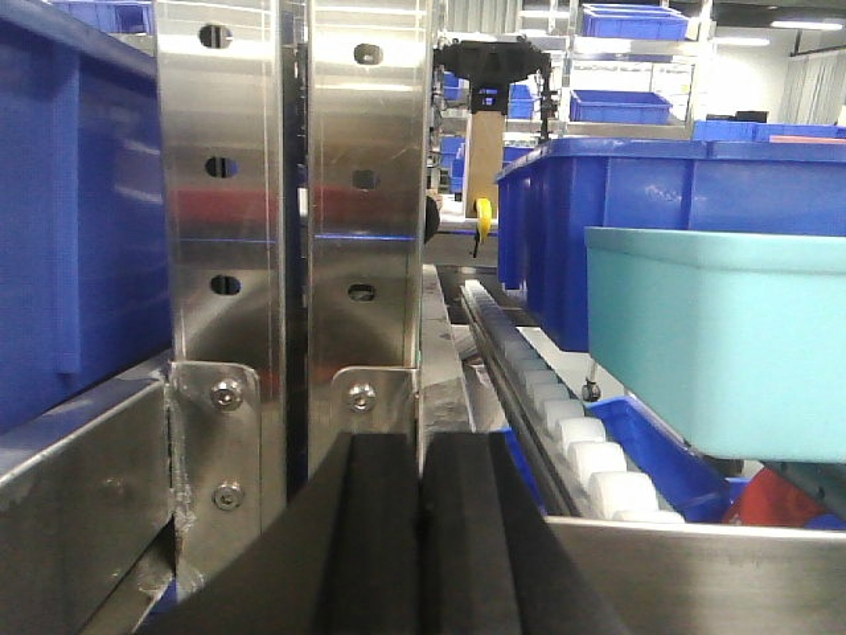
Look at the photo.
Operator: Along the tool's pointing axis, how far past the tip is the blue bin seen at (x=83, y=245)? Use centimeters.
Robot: Approx. 16.8 centimeters.
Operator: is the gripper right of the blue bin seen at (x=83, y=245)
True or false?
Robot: True.
